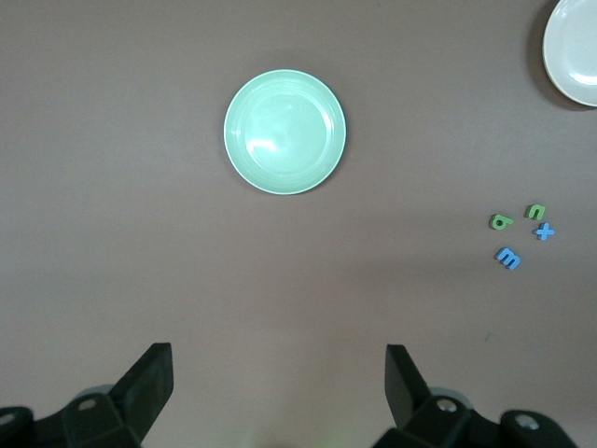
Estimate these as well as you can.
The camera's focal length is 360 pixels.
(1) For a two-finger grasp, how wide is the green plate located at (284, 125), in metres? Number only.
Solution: 0.199
